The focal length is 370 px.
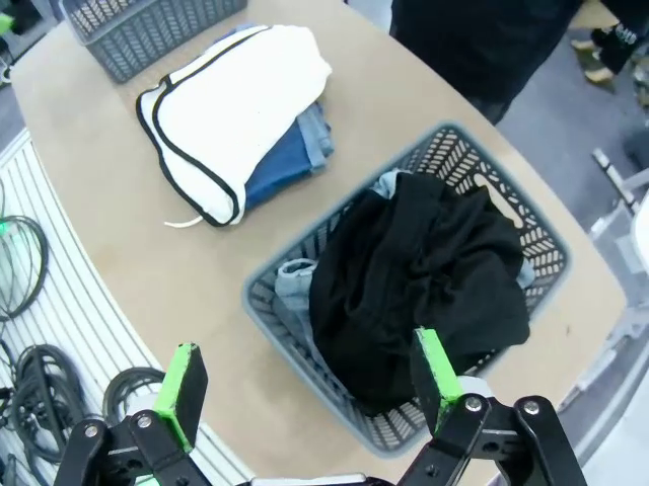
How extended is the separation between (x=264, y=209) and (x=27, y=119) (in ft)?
1.726

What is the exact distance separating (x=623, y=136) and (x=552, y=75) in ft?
1.879

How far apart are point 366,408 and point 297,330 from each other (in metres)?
0.125

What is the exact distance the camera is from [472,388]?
102 mm

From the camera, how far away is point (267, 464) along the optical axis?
1.356 ft

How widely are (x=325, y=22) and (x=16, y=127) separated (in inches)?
38.36

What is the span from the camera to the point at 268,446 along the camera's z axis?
419 millimetres

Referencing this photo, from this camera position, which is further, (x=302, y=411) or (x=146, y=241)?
(x=146, y=241)

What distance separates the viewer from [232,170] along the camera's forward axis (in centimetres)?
44.7

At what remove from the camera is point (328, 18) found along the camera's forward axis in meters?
0.558

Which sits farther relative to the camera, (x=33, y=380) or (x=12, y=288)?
(x=12, y=288)

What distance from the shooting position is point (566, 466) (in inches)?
2.54

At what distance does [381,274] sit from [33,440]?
2.495 ft

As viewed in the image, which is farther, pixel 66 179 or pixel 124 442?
pixel 66 179

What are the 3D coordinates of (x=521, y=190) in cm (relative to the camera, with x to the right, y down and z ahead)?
(21.7, -6.6, 36.5)

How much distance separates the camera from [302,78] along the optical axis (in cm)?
47.0

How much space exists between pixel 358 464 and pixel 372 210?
0.319 metres

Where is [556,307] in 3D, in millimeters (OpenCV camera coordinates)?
(340, 84, 466)

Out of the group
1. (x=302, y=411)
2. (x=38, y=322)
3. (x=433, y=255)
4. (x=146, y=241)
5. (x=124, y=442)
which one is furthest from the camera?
(x=38, y=322)

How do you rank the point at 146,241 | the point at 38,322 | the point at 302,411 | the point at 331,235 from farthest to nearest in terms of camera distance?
1. the point at 38,322
2. the point at 146,241
3. the point at 302,411
4. the point at 331,235

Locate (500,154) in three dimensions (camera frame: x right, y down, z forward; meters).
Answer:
(0.270, -0.148, 0.511)

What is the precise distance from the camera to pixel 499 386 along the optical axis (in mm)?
442

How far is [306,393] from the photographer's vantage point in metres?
0.435
